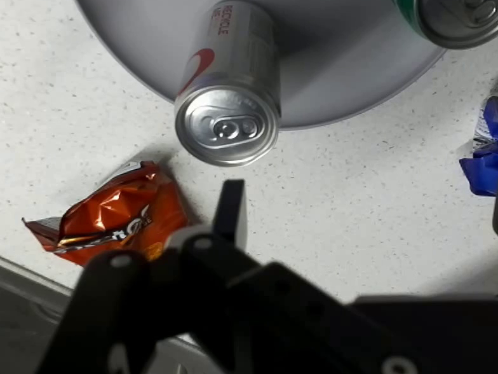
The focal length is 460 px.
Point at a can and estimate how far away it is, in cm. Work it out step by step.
Position in the image: (227, 102)
Edges: (185, 83), (279, 83)
Apparent span = 279 − 185 = 94 px
Real span ≈ 5.0 cm
Distance = focal length × real span ÷ apparent span = 460 × 5.0 ÷ 94 = 24.5 cm
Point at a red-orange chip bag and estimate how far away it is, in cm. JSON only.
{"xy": [128, 215], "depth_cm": 35.4}
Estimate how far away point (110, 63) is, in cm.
33.4
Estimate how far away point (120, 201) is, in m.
0.350
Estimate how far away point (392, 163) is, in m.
0.406
